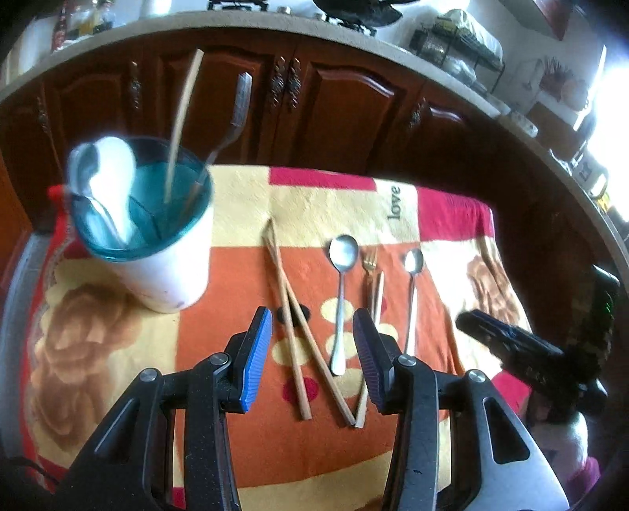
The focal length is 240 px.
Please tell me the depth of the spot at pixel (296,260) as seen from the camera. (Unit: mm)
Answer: 296 mm
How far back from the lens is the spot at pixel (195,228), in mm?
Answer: 153 mm
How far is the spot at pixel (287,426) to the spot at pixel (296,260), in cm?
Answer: 19.0 cm
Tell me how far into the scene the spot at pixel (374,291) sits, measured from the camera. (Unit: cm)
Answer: 29.4 cm
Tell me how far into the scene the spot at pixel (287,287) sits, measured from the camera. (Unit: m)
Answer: 0.268 m
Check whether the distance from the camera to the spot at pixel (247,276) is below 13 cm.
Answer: nope
